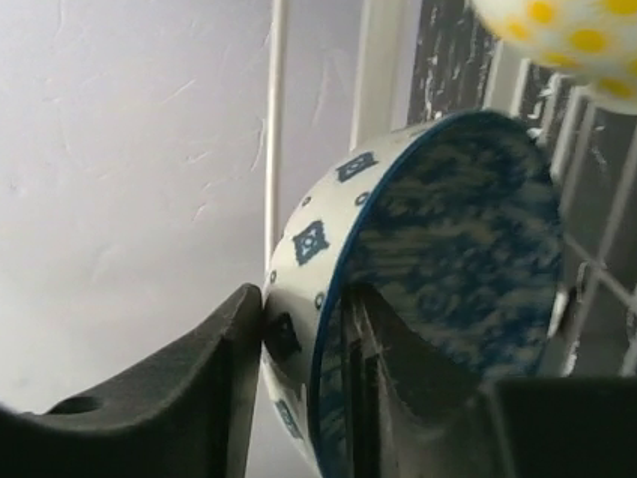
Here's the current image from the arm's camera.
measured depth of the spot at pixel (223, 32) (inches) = 22.1
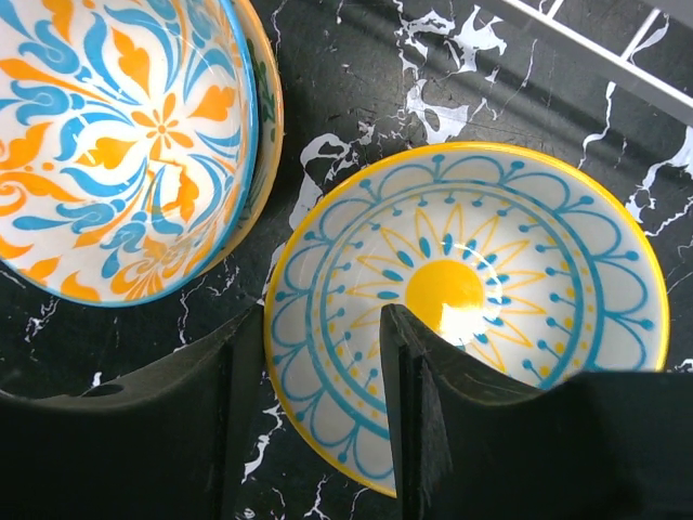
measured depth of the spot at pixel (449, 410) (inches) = 2.7
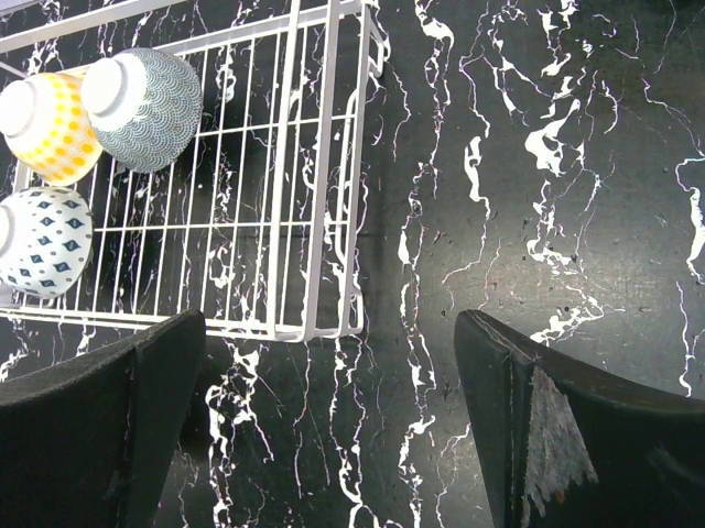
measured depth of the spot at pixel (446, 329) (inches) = 13.1
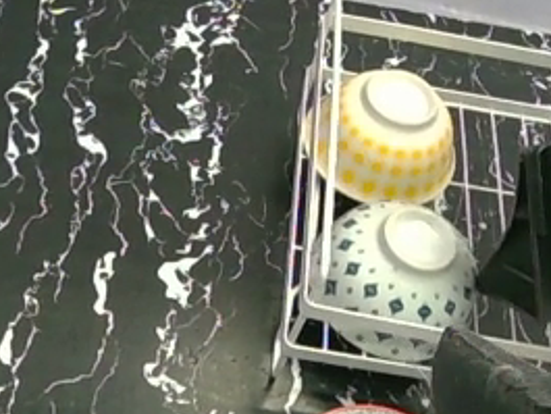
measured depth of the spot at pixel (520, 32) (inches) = 33.5
